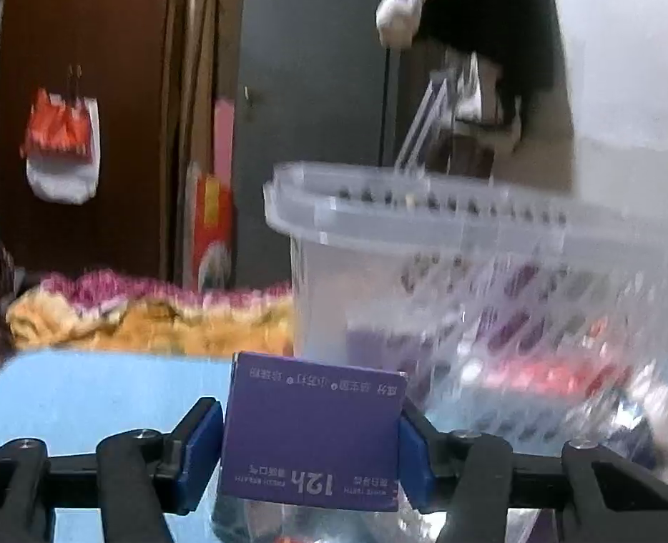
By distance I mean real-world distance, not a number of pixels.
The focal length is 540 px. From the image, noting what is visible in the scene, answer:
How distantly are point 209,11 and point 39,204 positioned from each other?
4.177 ft

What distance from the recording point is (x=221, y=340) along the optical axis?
99.6 cm

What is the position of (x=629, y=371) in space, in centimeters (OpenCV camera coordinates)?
(16.0, 5.2, 25.2)

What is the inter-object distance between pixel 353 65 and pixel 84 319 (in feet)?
6.717

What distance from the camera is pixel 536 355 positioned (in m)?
0.240

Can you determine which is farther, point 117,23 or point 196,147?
point 196,147

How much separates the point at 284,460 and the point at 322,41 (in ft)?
8.732

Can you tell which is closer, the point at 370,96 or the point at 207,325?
the point at 207,325

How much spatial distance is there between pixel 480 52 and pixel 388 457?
1.257 m

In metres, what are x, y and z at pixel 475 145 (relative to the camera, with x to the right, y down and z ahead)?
(0.440, -0.391, 1.586)

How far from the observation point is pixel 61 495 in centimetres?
8.6

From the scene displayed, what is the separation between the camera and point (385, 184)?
0.378m

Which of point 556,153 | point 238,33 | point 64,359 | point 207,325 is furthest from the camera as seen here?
point 238,33

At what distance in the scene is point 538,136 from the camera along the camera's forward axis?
133.5 cm

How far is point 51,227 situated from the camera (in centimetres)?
213.5

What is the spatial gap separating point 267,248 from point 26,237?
1.198m

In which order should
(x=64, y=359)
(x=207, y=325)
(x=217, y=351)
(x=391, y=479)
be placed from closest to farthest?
(x=391, y=479)
(x=64, y=359)
(x=217, y=351)
(x=207, y=325)

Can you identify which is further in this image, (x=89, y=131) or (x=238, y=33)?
(x=238, y=33)

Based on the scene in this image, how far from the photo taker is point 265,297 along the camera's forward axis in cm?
124.2

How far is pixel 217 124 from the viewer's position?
2.562 m

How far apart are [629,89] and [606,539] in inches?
46.37

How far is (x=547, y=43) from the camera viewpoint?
47.82 inches

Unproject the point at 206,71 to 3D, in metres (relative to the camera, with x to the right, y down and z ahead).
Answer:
(-0.619, -0.994, 2.451)
